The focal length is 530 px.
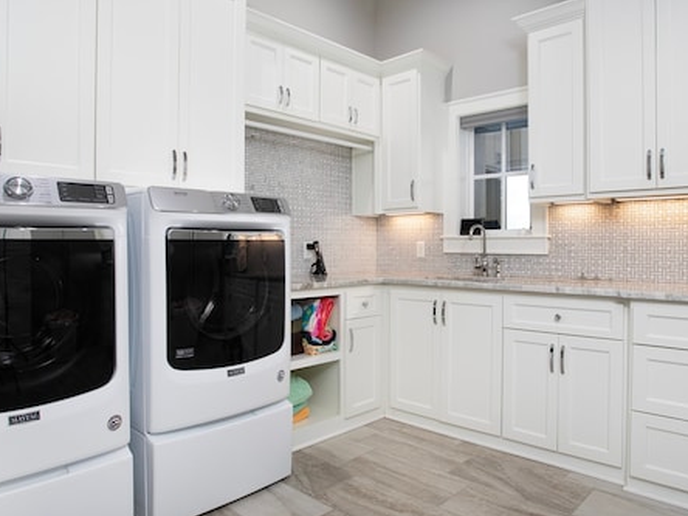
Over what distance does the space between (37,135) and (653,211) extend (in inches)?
116

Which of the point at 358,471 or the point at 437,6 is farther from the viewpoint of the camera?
the point at 437,6

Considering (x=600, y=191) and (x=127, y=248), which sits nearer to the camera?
(x=127, y=248)

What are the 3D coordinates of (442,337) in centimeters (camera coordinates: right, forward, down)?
(60, 316, 48)

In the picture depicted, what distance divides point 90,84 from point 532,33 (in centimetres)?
233

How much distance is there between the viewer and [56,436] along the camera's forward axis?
72.2 inches

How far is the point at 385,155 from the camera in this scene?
3766 millimetres

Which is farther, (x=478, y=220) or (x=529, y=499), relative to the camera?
(x=478, y=220)

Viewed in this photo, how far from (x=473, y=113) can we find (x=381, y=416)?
2148mm

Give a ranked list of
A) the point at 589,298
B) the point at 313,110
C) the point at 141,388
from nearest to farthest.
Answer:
1. the point at 141,388
2. the point at 589,298
3. the point at 313,110

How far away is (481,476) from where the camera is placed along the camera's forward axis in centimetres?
257

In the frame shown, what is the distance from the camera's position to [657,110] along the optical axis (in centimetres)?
250

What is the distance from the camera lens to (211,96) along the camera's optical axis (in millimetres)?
2636

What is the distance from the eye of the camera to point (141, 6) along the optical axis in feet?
7.85

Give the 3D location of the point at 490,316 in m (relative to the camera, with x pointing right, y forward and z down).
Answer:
(0.83, 2.92, 0.33)

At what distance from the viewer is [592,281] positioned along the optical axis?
9.71ft

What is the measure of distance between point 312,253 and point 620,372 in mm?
2065

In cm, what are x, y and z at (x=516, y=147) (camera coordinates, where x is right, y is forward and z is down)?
(117, 350, -74)

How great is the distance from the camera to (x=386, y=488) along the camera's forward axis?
2.46 meters

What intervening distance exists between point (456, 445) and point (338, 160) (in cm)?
214

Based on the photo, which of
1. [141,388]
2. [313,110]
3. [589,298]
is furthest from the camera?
[313,110]

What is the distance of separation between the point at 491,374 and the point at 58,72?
2.52 meters

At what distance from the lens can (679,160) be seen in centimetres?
244
